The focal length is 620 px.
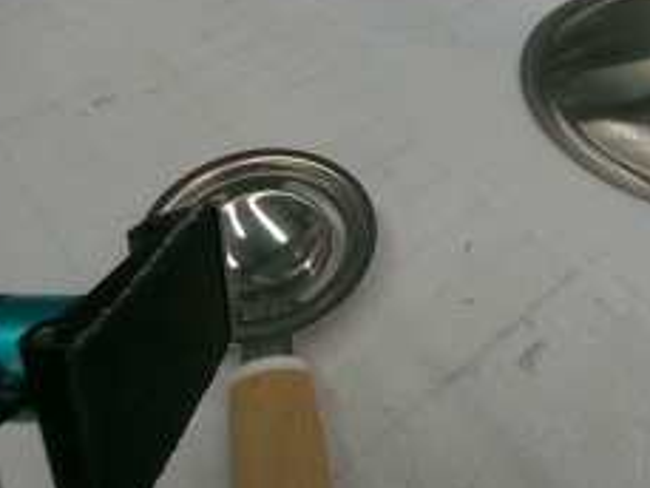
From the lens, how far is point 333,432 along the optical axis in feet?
0.54

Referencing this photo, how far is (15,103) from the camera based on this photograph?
27.3 cm

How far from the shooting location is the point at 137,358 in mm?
77

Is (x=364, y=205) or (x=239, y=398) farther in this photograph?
(x=364, y=205)

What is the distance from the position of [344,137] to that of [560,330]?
0.11m

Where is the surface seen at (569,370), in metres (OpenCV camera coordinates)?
(0.067, 0.035, 0.165)

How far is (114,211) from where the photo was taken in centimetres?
22.6

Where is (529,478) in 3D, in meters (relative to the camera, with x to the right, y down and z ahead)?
(0.050, 0.058, 0.150)

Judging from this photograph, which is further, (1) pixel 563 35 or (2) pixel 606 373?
(1) pixel 563 35

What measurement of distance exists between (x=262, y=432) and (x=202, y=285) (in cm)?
6.6

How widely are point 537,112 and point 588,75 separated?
0.106ft

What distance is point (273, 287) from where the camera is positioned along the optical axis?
18.7cm

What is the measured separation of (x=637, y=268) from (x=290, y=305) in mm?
106

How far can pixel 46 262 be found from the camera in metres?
0.22

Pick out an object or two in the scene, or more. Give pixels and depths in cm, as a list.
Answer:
- handle [276, 463]: 14.4 cm

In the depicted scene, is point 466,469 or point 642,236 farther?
point 642,236

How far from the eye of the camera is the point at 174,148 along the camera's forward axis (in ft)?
0.80

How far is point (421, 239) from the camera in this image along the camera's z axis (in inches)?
7.84
